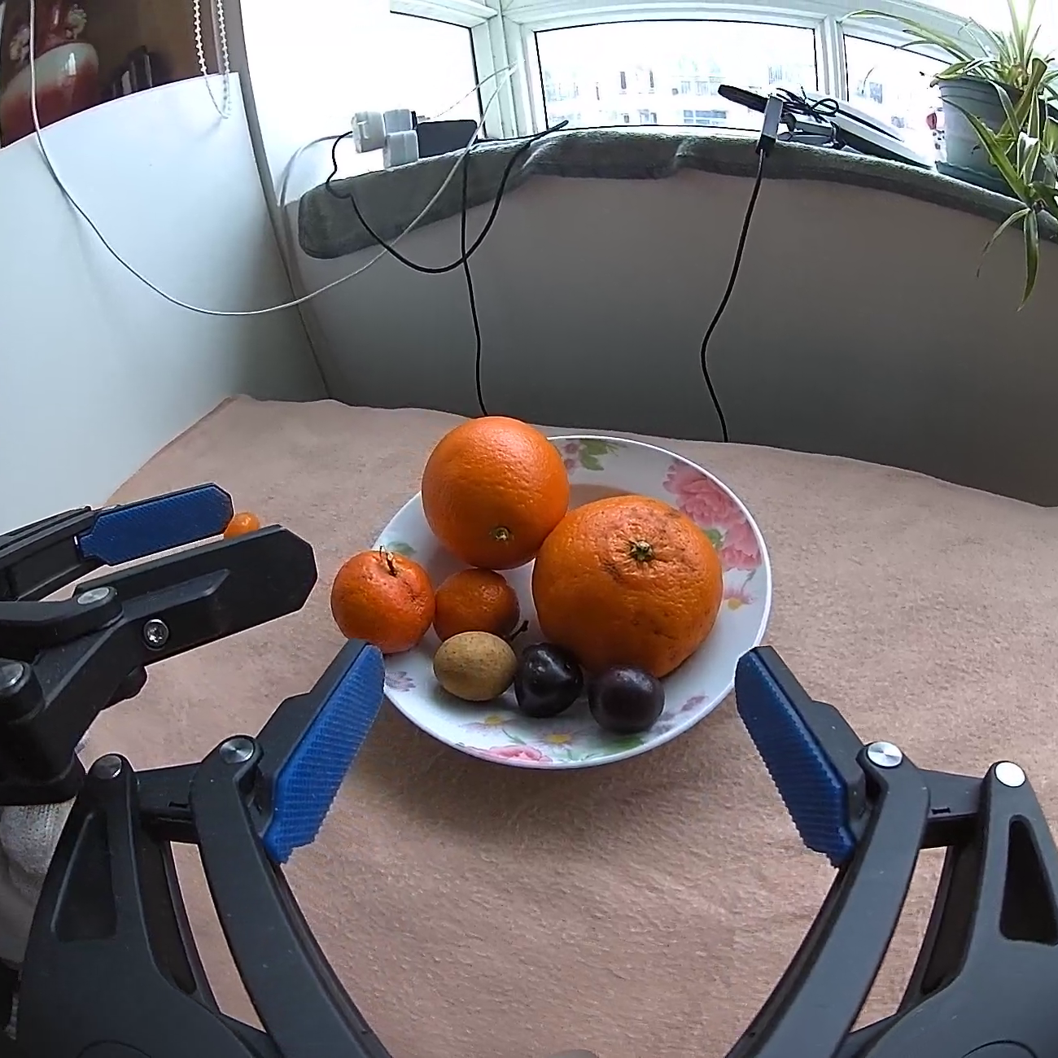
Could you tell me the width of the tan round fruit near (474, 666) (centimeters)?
My estimate is 3.0 cm.
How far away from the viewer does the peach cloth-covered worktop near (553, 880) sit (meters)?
Close to 0.139 m.
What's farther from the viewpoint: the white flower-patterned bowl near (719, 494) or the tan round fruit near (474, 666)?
The more distant is the white flower-patterned bowl.
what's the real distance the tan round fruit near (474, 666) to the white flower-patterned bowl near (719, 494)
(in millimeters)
138 mm or so.
